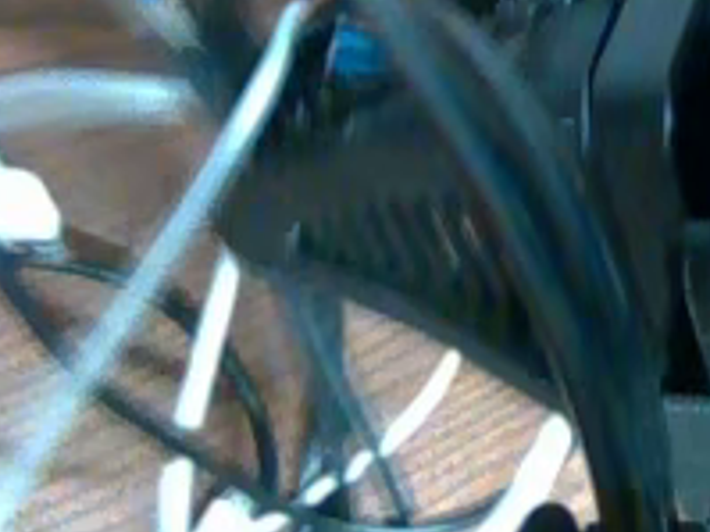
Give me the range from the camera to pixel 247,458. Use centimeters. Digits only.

28.3

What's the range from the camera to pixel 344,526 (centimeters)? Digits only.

28.5

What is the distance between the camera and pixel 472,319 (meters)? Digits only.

0.138

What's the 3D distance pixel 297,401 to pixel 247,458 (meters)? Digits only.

0.017

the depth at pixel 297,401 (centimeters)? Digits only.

28.9

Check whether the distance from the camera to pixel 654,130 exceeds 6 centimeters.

yes

